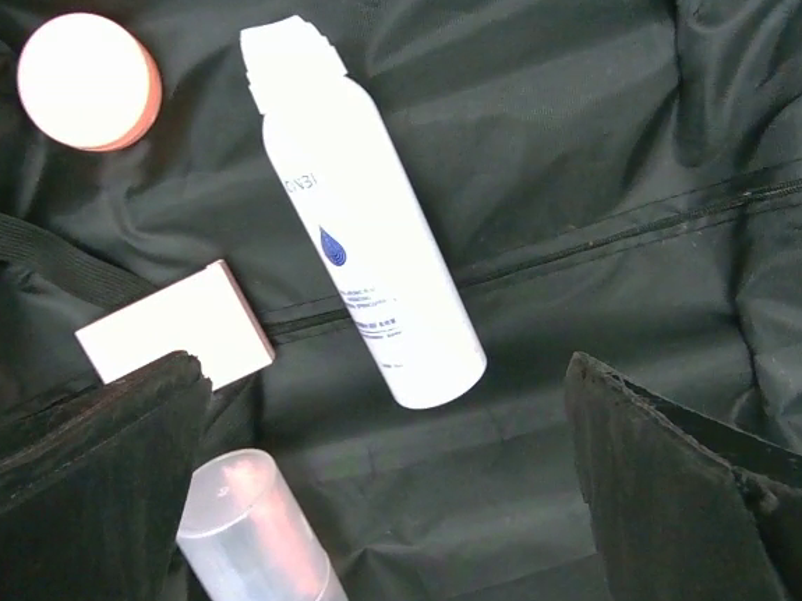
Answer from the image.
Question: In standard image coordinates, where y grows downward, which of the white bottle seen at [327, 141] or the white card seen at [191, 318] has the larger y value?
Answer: the white card

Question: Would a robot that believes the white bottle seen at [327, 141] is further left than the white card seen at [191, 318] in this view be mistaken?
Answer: yes

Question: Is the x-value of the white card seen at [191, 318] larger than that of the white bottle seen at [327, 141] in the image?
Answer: no

